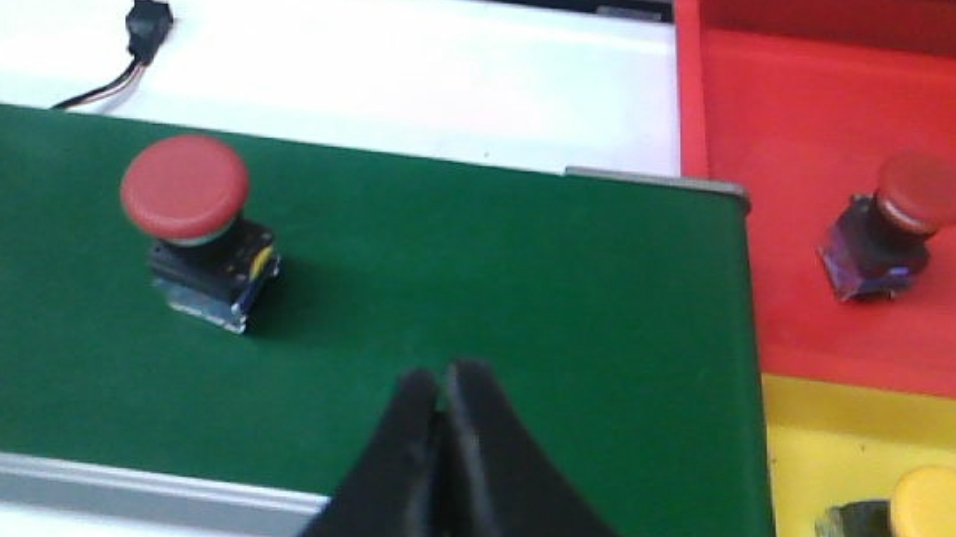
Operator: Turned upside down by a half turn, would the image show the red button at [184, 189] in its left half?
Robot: no
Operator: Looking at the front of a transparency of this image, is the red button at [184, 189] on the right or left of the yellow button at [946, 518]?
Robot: left
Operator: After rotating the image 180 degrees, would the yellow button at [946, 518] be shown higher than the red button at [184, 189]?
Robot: yes
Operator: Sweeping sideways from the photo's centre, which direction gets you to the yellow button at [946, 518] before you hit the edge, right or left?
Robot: right
